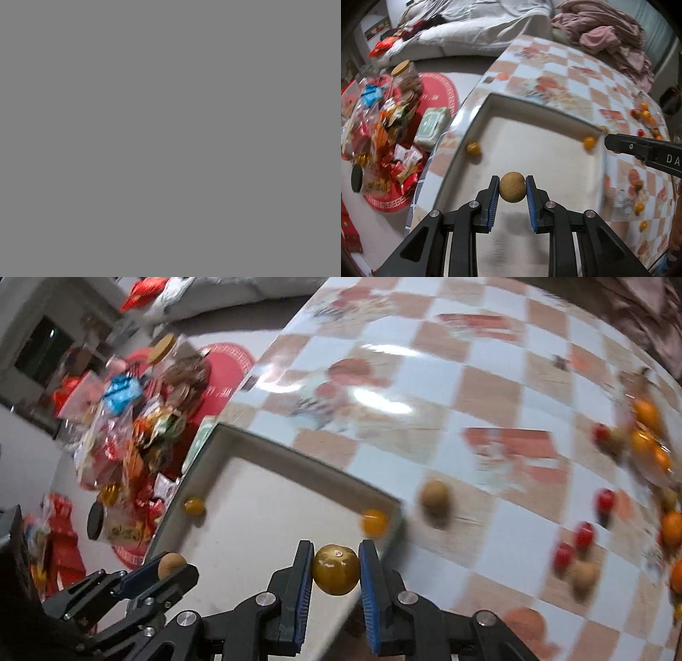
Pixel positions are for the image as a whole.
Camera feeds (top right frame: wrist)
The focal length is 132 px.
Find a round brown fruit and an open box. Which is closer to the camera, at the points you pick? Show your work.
Round brown fruit: pixel (512, 190), depth ≈ 10.3 cm
Open box: pixel (490, 100), depth ≈ 21.3 cm
Comparison: 10.3 < 21.3
Closer: round brown fruit
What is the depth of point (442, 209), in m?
0.150
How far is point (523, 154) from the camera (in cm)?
19.7
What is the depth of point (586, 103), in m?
0.259
